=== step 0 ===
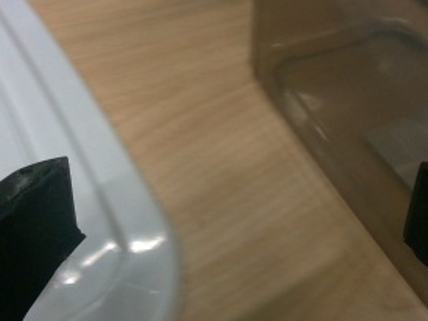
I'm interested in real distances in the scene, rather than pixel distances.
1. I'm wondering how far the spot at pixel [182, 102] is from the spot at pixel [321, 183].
around 8.0 cm
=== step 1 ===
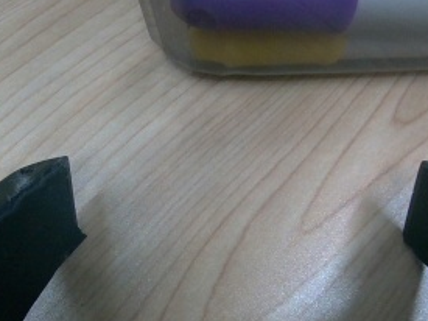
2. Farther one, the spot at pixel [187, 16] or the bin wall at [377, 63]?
the bin wall at [377, 63]
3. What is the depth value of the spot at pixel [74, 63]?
around 12.1 cm
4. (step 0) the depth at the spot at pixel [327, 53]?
around 20.4 cm
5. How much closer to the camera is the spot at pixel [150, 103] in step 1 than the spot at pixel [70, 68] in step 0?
6.9 cm
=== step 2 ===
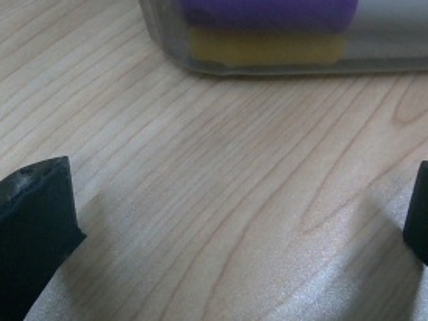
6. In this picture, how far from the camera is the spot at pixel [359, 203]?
around 10.3 cm
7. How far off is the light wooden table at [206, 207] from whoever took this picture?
around 10.1 cm
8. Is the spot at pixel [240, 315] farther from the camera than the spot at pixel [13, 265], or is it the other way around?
the spot at pixel [240, 315]
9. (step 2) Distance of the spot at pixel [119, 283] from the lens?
around 9.1 cm
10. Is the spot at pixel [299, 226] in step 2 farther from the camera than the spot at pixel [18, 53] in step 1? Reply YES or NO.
NO
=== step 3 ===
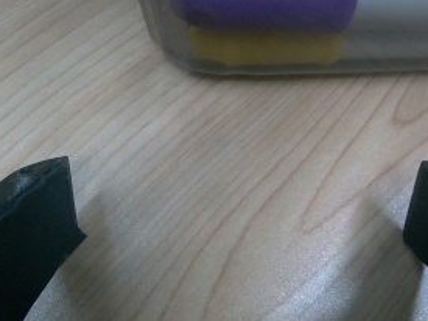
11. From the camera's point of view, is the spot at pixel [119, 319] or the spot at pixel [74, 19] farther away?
the spot at pixel [74, 19]
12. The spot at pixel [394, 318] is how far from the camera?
around 8.9 cm
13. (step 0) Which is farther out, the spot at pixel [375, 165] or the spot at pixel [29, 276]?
the spot at pixel [375, 165]
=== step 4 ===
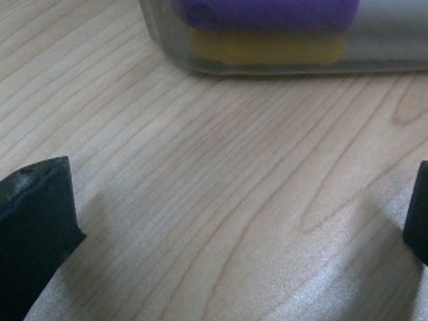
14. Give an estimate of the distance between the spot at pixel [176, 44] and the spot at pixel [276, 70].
around 3.5 cm
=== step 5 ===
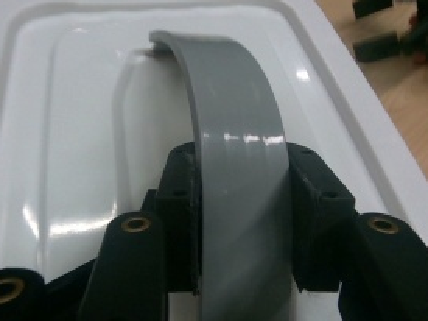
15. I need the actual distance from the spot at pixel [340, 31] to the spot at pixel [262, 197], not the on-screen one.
around 39.2 cm
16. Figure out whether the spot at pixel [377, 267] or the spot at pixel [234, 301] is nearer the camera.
the spot at pixel [377, 267]
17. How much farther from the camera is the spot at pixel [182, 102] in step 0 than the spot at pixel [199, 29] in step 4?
8.4 cm
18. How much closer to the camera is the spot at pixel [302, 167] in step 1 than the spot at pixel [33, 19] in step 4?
2.2 cm
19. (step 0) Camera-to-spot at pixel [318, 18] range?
around 22.4 cm
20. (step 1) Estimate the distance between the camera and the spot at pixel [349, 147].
around 11.1 cm
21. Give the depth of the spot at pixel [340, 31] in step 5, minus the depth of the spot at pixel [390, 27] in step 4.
31.2 cm
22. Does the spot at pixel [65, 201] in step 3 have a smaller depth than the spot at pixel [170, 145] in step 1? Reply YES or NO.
YES
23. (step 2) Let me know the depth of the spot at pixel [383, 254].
around 9.6 cm
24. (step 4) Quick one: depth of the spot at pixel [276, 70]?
around 11.5 cm
